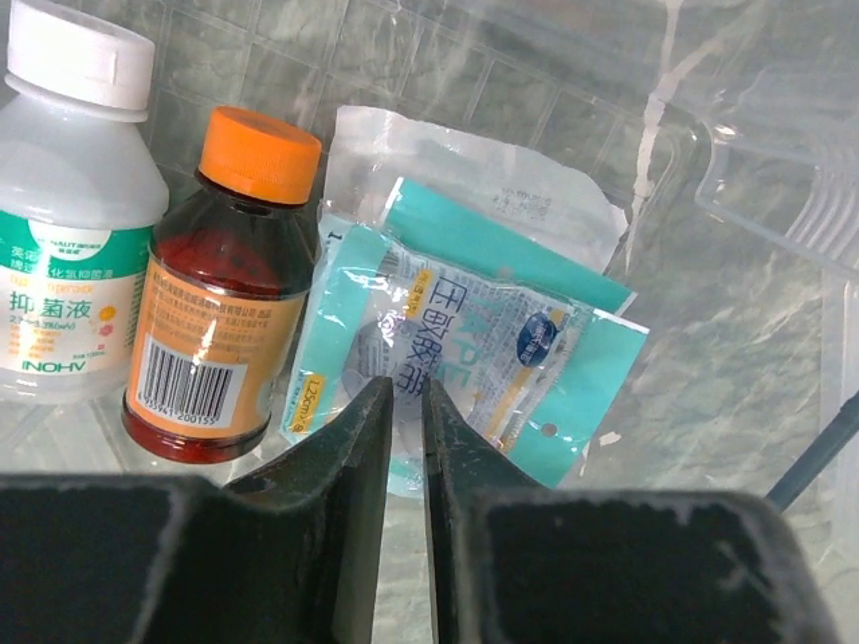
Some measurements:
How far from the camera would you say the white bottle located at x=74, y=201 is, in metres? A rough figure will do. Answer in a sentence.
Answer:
The white bottle located at x=74, y=201 appears at a camera distance of 0.12 metres.
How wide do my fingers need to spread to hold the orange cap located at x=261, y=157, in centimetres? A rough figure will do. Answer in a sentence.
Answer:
The physical width of the orange cap located at x=261, y=157 comes out to 3 centimetres.
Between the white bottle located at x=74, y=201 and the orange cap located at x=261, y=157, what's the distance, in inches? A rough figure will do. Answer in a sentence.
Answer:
Taking depth into account, the white bottle located at x=74, y=201 and the orange cap located at x=261, y=157 are 2 inches apart.
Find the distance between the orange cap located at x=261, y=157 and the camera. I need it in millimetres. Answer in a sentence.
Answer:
The depth of the orange cap located at x=261, y=157 is 129 millimetres.
